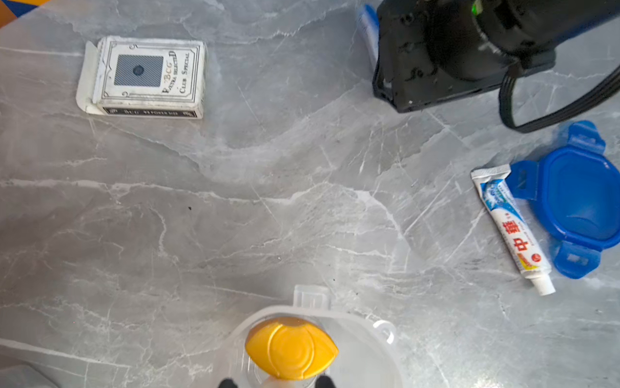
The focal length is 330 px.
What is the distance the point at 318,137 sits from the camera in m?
0.301

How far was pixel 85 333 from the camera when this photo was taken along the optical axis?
23.5 cm

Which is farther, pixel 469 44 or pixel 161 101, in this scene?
pixel 161 101

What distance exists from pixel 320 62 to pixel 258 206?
0.146 m

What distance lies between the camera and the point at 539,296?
11.21 inches

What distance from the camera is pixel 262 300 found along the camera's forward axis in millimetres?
257

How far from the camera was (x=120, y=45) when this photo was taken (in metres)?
0.283

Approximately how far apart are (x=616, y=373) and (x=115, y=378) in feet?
1.265

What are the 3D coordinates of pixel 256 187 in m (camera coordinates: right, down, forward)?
(-0.048, -0.005, 0.282)

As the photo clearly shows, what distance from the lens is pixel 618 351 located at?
0.919 feet

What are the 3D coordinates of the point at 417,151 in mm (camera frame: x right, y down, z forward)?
(94, -35, 308)

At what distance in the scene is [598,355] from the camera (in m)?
0.277

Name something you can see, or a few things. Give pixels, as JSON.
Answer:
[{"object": "clear cup", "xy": [377, 377]}]

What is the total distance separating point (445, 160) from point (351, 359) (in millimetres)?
181

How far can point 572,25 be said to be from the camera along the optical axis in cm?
15.9

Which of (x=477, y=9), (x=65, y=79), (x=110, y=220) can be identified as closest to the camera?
(x=477, y=9)

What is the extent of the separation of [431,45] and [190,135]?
20.0 centimetres

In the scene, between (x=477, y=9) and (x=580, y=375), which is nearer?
(x=477, y=9)
